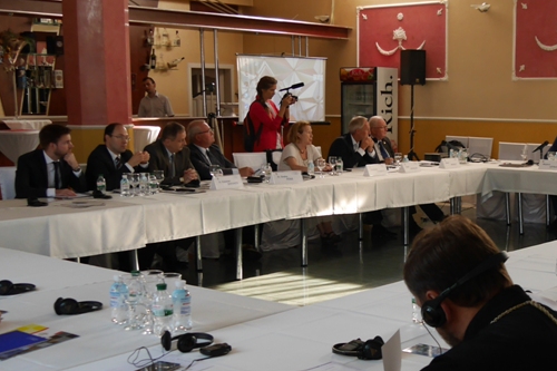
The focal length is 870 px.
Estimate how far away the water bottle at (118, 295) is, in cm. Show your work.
Edge pixels: (119, 274), (117, 323)
Physical size ≈ 17.7 cm
Apparent size = sqrt((119 - 117)^2 + (323 - 274)^2) = 49 px
Depth = focal length * physical size / apparent size = 870 * 17.7 / 49 = 314.3 cm
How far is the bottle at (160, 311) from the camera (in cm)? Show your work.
Edge pixels: (161, 281), (161, 334)
Physical size ≈ 17.9 cm
Apparent size = 334 - 281 = 53 px
Depth = focal length * physical size / apparent size = 870 * 17.9 / 53 = 293.8 cm
